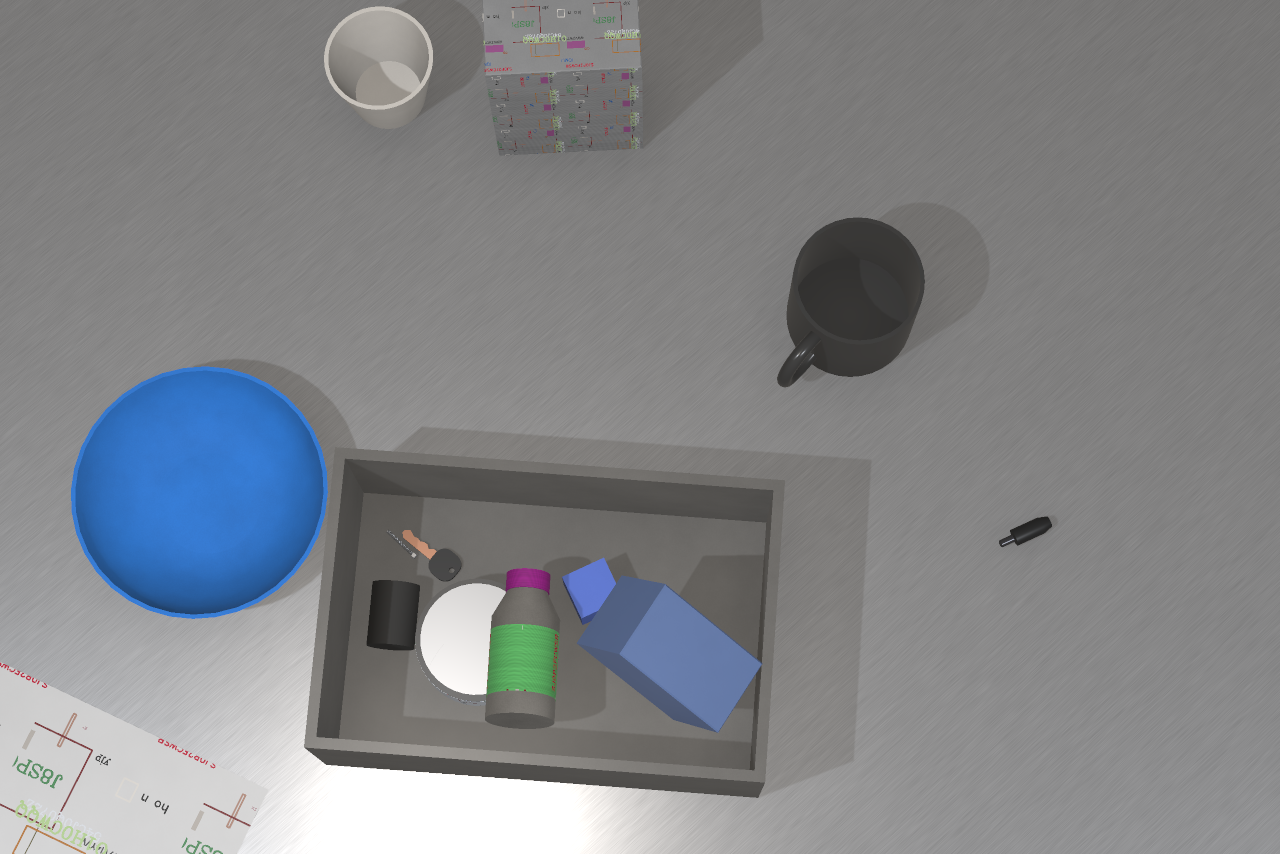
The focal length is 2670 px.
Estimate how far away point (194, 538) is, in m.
1.881
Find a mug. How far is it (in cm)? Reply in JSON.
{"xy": [852, 299], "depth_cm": 191.6}
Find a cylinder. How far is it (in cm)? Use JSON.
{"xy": [393, 615], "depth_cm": 183.6}
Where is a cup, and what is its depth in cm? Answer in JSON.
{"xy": [380, 65], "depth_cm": 195.7}
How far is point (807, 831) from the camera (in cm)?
183.8
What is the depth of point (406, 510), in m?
1.886
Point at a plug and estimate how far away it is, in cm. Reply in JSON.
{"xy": [1027, 531], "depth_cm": 187.0}
